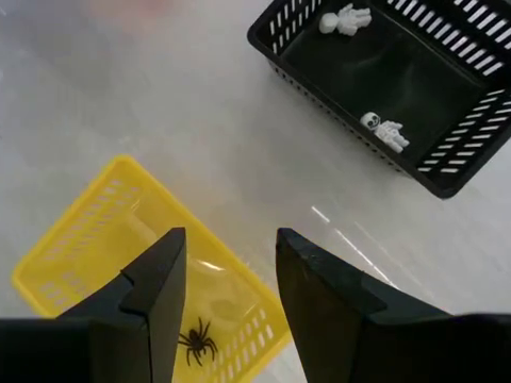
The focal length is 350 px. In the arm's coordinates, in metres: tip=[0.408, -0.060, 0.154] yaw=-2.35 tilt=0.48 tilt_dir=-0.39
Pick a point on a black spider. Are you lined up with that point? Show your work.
Black spider: at (197, 342)
Spot straight below the gripper: (258, 231)
Offset right in the image ~ -0.045 m
Offset up in the image ~ -0.081 m
Image right, in the arm's axes = (cos(yaw), sin(yaw)) = (cos(-2.35), sin(-2.35)) = (-0.703, -0.711)
Image up, in the arm's axes = (-sin(yaw), cos(yaw)) = (0.711, -0.703)
Move = offset right * image right + offset up * image up = -0.045 * (-0.703, -0.711) + (-0.081) * (0.711, -0.703) = (-0.026, 0.089) m
Target = tip + move = (0.408, -0.060) + (-0.026, 0.089) = (0.382, 0.029) m
Distance to move = sqrt((-0.026)**2 + 0.089**2) = 0.093 m
Lined up (within 0.02 m)? 0.093 >= 0.02, so no
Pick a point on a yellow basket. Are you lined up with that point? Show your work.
Yellow basket: at (126, 212)
Spot straight below the gripper: (258, 231)
Offset right in the image ~ -0.100 m
Offset up in the image ~ 0.015 m
Image right, in the arm's axes = (cos(yaw), sin(yaw)) = (cos(-2.35), sin(-2.35)) = (-0.703, -0.711)
Image up, in the arm's axes = (-sin(yaw), cos(yaw)) = (0.711, -0.703)
Move = offset right * image right + offset up * image up = -0.100 * (-0.703, -0.711) + 0.015 * (0.711, -0.703) = (0.081, 0.061) m
Target = tip + move = (0.408, -0.060) + (0.081, 0.061) = (0.489, 0.001) m
Distance to move = sqrt(0.081**2 + 0.061**2) = 0.101 m
Lined up (within 0.02 m)? 0.101 >= 0.02, so no
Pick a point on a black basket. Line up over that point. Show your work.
Black basket: at (440, 68)
Spot straight below the gripper: (258, 231)
Offset right in the image ~ 0.129 m
Offset up in the image ~ 0.118 m
Image right, in the arm's axes = (cos(yaw), sin(yaw)) = (cos(-2.35), sin(-2.35)) = (-0.703, -0.711)
Image up, in the arm's axes = (-sin(yaw), cos(yaw)) = (0.711, -0.703)
Move = offset right * image right + offset up * image up = 0.129 * (-0.703, -0.711) + 0.118 * (0.711, -0.703) = (-0.007, -0.175) m
Target = tip + move = (0.408, -0.060) + (-0.007, -0.175) = (0.401, -0.235) m
Distance to move = sqrt((-0.007)**2 + (-0.175)**2) = 0.175 m
Lined up already (within 0.02 m)? 0.175 >= 0.02, so no
